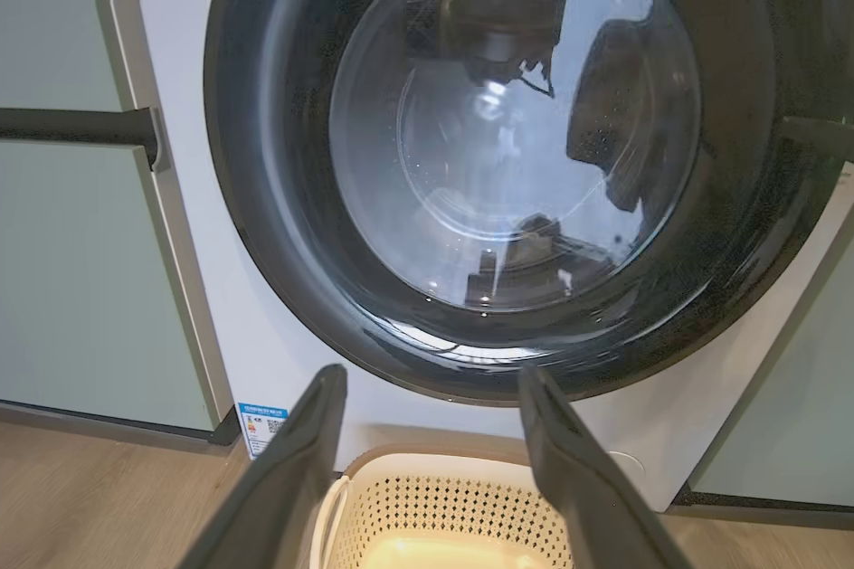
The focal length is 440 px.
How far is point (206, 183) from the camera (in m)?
0.419
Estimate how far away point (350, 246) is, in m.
0.434
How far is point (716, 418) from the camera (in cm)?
50.5
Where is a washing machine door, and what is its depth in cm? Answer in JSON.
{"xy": [264, 209], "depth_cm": 39.2}
